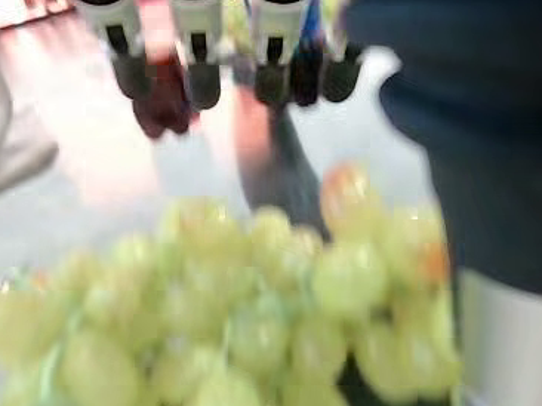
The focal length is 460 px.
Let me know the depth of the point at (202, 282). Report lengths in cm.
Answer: 15.8 cm.
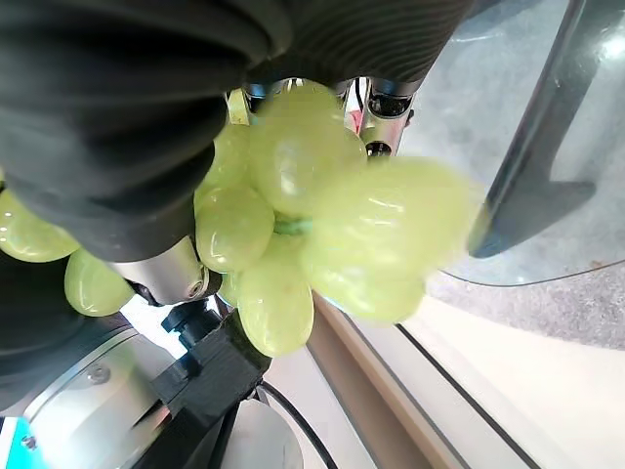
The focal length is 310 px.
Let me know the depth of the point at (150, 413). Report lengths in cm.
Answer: 9.8 cm.
